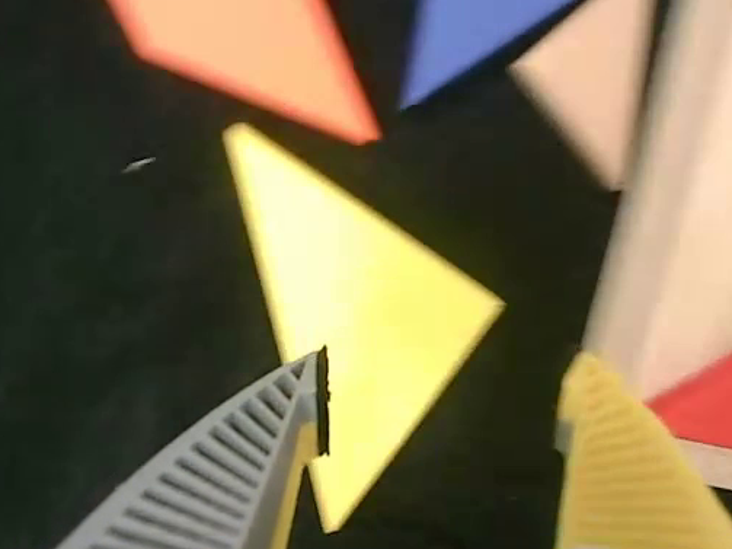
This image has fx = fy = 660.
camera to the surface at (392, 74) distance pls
About 14.0 cm

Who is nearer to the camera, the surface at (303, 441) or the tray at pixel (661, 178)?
The surface at (303, 441)

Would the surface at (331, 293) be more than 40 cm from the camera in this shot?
No

